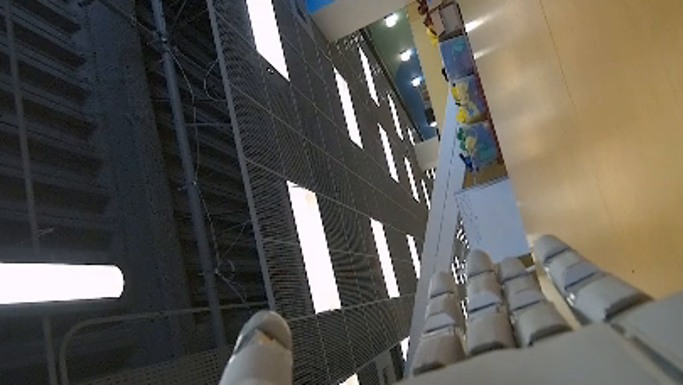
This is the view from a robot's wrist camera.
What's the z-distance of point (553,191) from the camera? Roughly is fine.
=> Close to 25 inches.
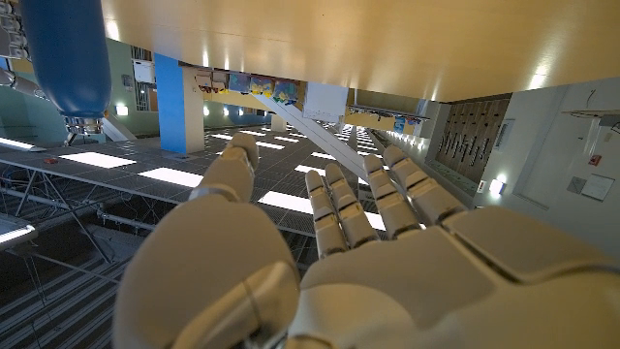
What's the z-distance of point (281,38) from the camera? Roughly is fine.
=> Close to 25 inches.
